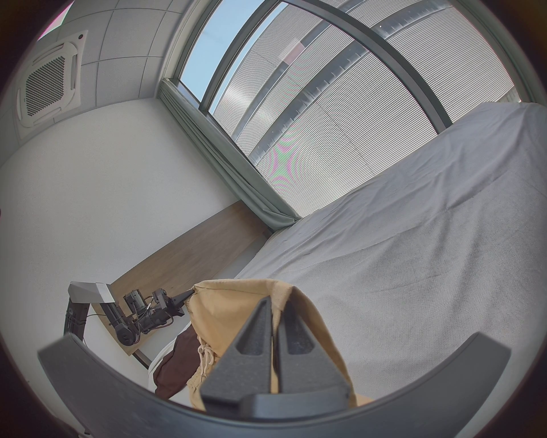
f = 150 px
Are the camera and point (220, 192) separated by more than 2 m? No.
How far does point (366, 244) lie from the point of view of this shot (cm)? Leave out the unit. 35.4
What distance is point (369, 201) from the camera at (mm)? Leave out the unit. 562
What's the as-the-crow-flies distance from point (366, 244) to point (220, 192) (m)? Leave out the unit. 1.341
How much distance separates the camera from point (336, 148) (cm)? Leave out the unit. 94.6
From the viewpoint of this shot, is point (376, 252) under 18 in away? Yes.
